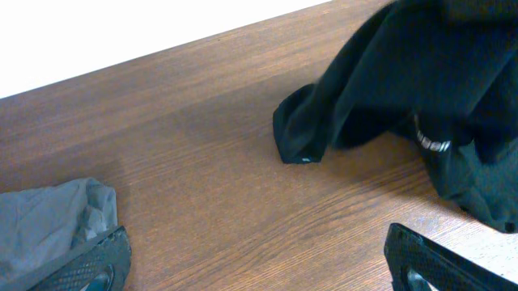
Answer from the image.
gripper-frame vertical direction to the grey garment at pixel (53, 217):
down
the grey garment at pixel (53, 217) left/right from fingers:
left 0.250 meters
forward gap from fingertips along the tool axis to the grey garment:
0.173 meters
